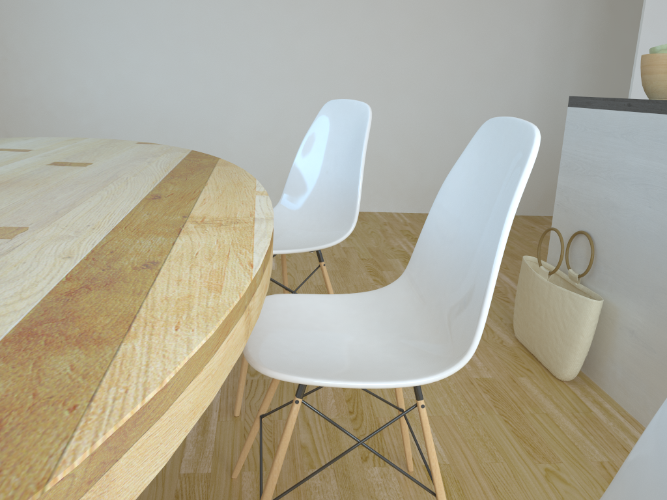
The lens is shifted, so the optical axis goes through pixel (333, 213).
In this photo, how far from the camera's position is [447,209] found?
48.7 inches

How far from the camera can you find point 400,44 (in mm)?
4239

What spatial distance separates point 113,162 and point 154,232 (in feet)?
2.35

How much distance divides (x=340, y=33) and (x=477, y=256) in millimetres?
3399

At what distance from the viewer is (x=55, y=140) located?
182 centimetres

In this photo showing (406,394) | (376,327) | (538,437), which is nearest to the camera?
(376,327)

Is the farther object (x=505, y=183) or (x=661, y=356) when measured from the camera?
(x=661, y=356)

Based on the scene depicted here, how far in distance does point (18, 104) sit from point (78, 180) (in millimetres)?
3357

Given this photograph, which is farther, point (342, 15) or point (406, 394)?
point (342, 15)

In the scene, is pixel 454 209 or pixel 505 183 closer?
pixel 505 183

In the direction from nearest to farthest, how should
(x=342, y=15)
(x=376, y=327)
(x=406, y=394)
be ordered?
(x=376, y=327) < (x=406, y=394) < (x=342, y=15)

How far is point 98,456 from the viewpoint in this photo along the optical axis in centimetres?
34

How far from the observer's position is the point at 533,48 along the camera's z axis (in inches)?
172

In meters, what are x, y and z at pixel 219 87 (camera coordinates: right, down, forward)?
(-0.82, -0.91, 4.15)

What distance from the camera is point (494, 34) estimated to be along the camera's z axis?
431 centimetres

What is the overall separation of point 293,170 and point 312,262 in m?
1.15

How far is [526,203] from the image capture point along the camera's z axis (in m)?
4.64

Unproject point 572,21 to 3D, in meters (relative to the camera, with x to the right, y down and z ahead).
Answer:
(1.81, -1.45, 4.36)

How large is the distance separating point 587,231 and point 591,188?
151 millimetres

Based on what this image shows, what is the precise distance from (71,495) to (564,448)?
5.14ft

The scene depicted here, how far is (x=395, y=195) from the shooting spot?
4492mm

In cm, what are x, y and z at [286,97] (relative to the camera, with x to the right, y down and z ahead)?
(-34, -85, 422)

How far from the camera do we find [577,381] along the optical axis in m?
1.97
